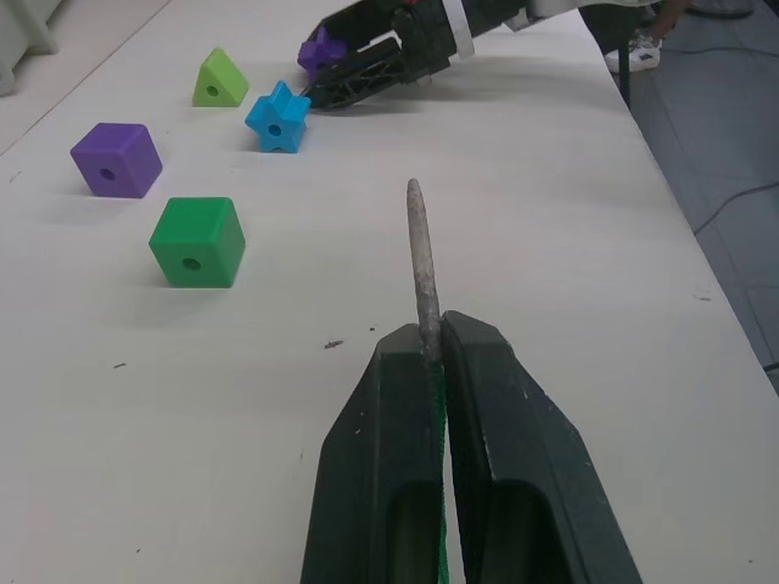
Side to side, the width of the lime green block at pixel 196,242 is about 41 millimetres.
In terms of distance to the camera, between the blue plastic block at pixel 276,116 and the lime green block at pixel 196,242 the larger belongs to the blue plastic block.
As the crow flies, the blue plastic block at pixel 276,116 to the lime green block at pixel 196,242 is 109 millimetres.
